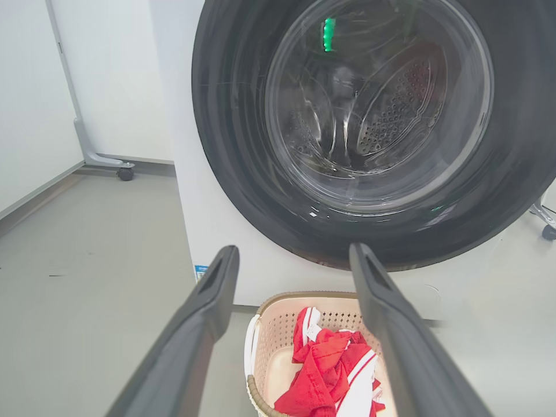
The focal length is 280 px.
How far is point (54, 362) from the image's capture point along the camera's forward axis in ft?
1.644

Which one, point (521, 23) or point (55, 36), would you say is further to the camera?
point (55, 36)

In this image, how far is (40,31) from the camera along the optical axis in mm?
800

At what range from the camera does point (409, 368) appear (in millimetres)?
58

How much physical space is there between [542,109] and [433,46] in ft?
0.489

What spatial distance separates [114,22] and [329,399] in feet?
3.496

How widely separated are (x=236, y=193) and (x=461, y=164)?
0.332m

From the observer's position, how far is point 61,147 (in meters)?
0.935

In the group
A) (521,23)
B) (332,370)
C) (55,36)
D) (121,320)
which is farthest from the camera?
(55,36)

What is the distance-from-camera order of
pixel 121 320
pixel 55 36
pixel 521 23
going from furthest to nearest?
pixel 55 36
pixel 121 320
pixel 521 23

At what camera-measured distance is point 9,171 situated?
0.765 m

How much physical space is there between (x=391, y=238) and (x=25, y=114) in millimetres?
992

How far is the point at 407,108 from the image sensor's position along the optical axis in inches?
16.30

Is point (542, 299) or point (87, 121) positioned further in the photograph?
point (87, 121)

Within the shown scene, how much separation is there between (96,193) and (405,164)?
1.011 metres

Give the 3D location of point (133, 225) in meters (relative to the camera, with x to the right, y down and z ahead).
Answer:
(-0.435, 0.053, 0.867)

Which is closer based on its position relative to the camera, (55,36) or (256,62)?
(256,62)

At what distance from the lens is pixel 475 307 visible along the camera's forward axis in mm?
664

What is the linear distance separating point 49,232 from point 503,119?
106.1 cm

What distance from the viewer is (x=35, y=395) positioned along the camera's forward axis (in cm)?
45.1

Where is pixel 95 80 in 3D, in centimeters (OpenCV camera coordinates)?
(-58.0, -40.7, 92.9)

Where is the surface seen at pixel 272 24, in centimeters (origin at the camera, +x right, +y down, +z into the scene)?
(-0.7, -22.4, 35.2)

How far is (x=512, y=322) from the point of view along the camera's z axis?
24.71 inches
